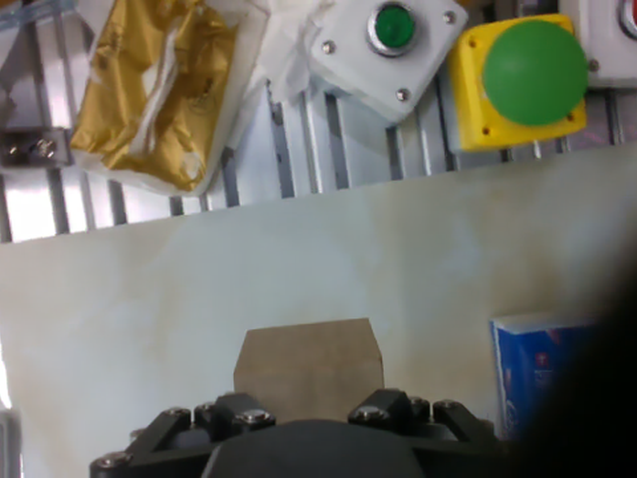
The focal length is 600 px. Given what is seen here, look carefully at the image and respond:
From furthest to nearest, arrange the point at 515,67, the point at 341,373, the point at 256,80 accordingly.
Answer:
the point at 256,80 → the point at 515,67 → the point at 341,373

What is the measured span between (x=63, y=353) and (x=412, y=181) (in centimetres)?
27.8

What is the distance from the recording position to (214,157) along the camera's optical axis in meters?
0.406

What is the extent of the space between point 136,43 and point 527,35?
9.50 inches

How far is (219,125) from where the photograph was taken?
401 mm

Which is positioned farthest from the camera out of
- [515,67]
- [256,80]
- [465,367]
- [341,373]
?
[465,367]

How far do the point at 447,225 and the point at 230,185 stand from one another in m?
0.160

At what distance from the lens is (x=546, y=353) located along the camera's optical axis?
391 millimetres

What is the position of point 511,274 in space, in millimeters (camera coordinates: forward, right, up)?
(436, 141, -26)

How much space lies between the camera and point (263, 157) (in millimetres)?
429

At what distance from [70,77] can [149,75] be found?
73 millimetres

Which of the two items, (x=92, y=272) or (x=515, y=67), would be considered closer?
(x=515, y=67)

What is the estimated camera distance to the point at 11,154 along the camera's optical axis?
395mm

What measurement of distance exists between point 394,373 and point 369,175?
0.476 ft

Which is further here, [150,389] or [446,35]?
[150,389]

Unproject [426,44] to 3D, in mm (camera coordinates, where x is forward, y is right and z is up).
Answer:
(353, 64, 115)

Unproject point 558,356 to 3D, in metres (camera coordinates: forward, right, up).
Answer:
(0.391, 0.156, -0.076)

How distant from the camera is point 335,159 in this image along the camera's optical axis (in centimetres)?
43.1

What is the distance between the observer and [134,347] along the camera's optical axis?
1.417ft

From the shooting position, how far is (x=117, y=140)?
0.399 metres

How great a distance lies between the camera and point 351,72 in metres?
0.354

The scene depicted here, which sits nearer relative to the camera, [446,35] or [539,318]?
[446,35]

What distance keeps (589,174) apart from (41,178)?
39.1cm
